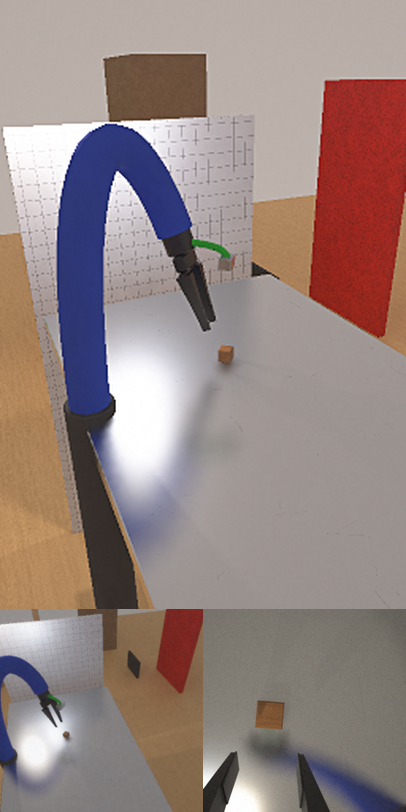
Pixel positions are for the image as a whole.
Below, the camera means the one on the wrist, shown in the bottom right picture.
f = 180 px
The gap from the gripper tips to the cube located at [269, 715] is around 58 millimeters.
